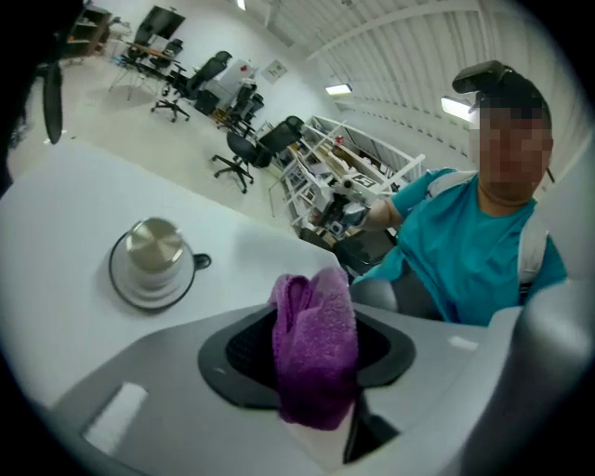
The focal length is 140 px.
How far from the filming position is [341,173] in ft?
5.967

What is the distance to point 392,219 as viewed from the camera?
483 millimetres

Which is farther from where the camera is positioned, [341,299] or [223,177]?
[223,177]

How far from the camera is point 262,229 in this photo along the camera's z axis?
0.313m

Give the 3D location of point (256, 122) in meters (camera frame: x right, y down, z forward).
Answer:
(-1.129, -2.883, 2.953)

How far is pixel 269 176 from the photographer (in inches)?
102.62

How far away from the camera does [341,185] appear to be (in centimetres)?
31.3

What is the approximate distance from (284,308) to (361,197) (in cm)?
29.8

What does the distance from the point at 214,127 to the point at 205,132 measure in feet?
1.598

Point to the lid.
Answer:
(153, 259)

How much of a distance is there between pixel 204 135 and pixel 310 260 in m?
2.589

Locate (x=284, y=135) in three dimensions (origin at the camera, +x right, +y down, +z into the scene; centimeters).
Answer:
(-19.1, -123.9, 153.3)

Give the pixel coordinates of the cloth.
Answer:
[315,345]

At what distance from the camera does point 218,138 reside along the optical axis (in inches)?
76.82

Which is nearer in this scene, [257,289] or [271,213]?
[257,289]

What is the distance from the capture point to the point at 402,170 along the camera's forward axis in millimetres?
1367

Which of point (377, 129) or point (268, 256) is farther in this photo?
point (377, 129)

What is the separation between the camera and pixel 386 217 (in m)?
0.471

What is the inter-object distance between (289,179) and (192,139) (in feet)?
6.101
